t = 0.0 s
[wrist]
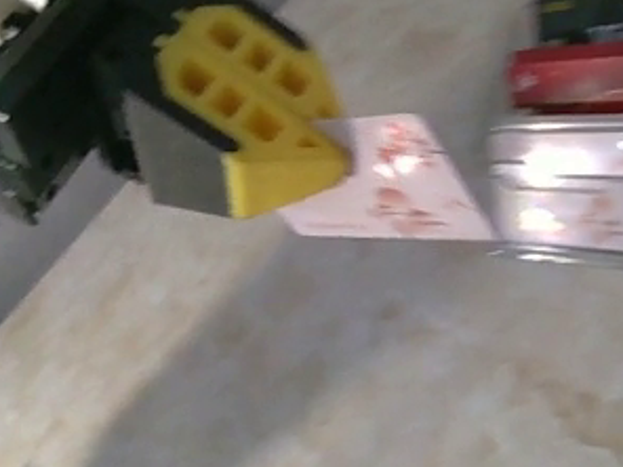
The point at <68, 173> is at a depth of 10.8 inches.
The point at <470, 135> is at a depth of 19.5 inches.
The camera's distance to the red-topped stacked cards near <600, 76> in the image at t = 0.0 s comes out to 14.6 inches.
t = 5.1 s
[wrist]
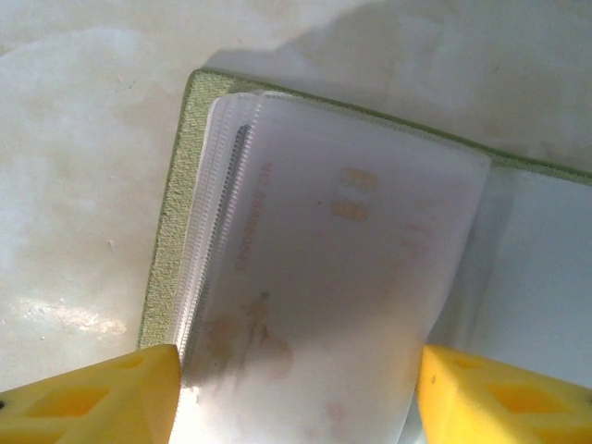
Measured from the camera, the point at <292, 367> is 3.6 inches away.
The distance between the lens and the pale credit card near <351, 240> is 3.4 inches.
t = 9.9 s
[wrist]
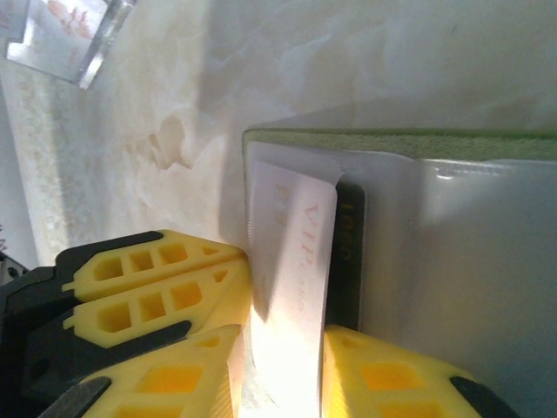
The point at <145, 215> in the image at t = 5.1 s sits 3.7 inches from the camera.
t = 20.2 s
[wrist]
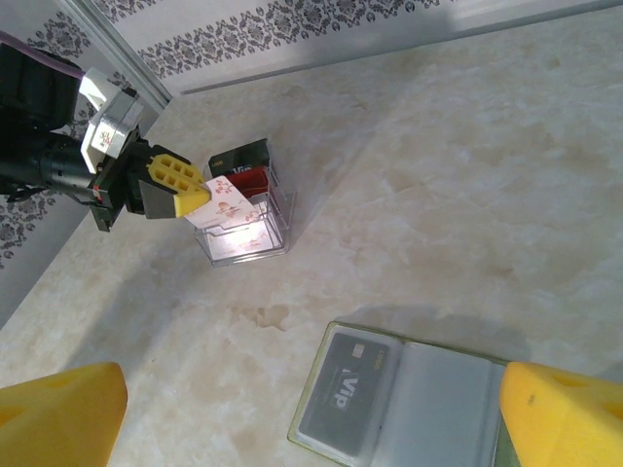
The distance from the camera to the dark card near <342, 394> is 11.9 inches.
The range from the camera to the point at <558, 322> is 10.7 inches.
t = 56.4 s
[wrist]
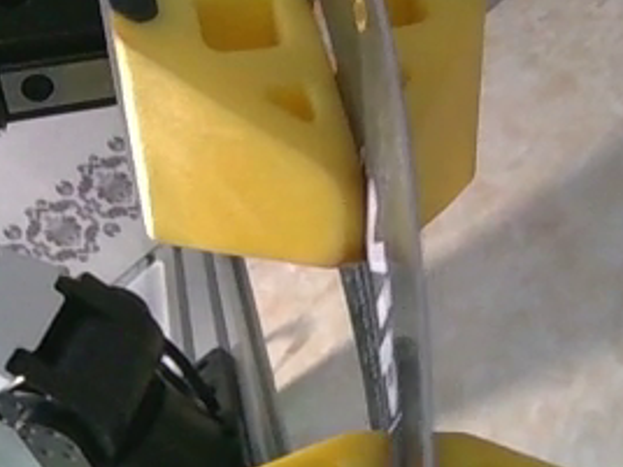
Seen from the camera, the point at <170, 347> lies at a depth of 21.9 inches.
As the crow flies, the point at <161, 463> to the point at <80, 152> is 14.0 inches.
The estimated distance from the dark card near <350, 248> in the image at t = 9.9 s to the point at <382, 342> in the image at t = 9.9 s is 1.2 inches.
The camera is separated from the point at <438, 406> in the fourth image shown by 10.6 inches.
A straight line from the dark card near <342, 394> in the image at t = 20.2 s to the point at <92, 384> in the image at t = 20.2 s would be 9.9 inches long.
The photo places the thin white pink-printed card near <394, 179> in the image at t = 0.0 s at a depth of 9.9 inches.
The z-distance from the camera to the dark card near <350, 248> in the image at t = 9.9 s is 3.9 inches.
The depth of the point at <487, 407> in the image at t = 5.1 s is 2.4 inches.
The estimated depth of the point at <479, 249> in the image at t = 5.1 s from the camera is 3.7 inches.
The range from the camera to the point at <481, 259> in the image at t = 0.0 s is 17.0 inches.
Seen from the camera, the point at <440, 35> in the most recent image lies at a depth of 4.6 inches.
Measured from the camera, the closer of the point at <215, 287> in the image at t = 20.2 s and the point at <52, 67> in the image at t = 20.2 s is the point at <52, 67> in the image at t = 20.2 s.
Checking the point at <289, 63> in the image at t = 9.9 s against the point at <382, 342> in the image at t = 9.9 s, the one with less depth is the point at <382, 342> in the image at t = 9.9 s.
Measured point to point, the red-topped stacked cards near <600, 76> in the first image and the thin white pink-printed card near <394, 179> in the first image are 6.7 inches apart.
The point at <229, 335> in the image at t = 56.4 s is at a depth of 26.1 inches.
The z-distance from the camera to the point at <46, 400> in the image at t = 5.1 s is 2.6 inches.
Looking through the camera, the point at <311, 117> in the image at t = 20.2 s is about 22.1 inches away.
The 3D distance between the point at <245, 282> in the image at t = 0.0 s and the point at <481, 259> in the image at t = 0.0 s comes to 7.0 inches.
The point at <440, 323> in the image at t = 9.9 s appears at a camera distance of 3.3 inches.
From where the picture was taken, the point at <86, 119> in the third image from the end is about 10.5 inches away.
